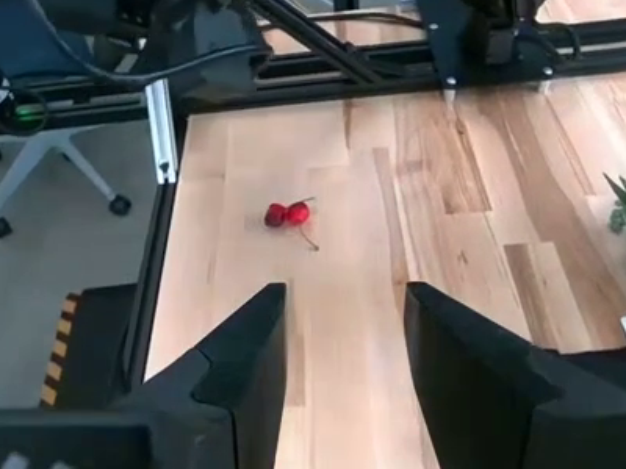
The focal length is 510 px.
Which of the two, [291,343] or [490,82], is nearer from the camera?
[291,343]

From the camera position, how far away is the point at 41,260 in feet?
5.087

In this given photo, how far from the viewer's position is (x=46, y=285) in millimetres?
1495

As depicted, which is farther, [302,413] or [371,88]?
[371,88]

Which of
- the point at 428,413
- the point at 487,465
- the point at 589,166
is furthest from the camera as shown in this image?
the point at 589,166

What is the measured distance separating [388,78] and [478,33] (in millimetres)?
109

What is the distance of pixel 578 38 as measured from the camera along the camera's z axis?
0.590m

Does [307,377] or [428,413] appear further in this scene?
[307,377]

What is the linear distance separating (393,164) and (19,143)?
5.869ft

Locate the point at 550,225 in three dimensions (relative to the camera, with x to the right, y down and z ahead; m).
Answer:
(0.218, -0.008, 0.468)

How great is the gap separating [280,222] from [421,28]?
0.356 meters

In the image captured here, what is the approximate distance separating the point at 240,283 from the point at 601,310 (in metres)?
0.305

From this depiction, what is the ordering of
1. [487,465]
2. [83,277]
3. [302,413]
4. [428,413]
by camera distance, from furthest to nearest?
[83,277] → [302,413] → [428,413] → [487,465]

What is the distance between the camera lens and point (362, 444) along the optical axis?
373 mm

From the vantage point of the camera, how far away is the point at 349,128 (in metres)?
0.567

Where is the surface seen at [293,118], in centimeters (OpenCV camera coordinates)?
(-2.3, -13.6, 58.6)

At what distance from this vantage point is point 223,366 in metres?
0.069

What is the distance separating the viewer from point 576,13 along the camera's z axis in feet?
2.126

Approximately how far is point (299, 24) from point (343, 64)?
70 mm

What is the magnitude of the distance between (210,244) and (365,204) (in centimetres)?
15.7

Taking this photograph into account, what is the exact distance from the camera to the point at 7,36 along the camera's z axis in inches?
53.41

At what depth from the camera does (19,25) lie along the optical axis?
4.532ft

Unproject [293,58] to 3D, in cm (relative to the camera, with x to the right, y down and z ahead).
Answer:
(-2.4, -21.9, 62.2)
